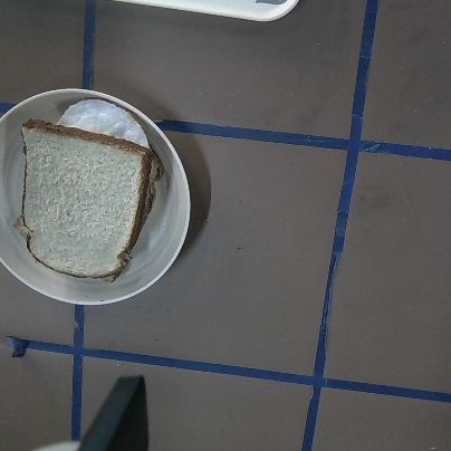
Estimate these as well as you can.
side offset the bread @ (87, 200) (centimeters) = left: 16.9
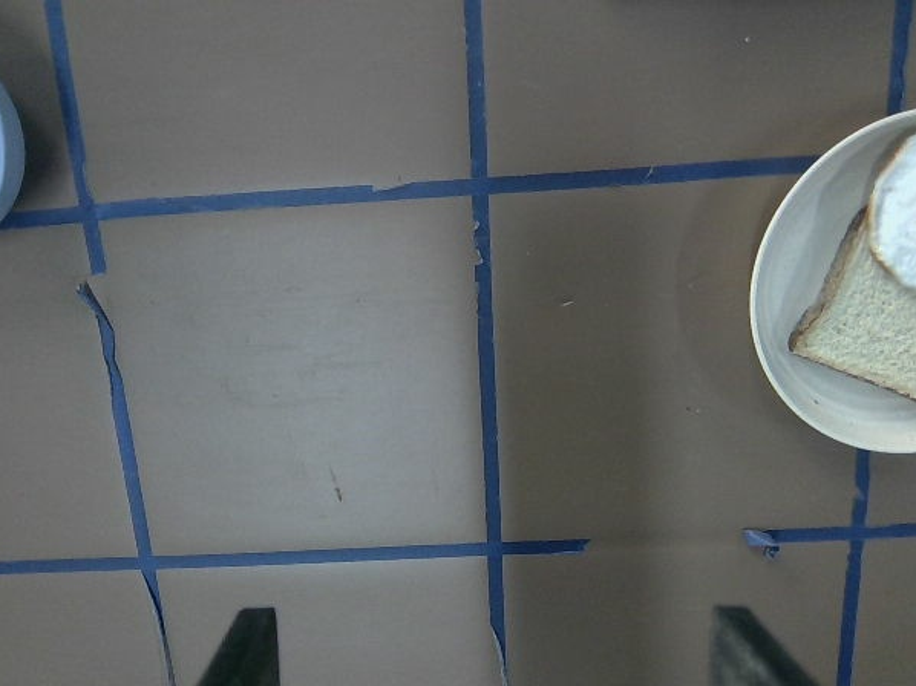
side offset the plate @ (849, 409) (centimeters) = right: 24.5
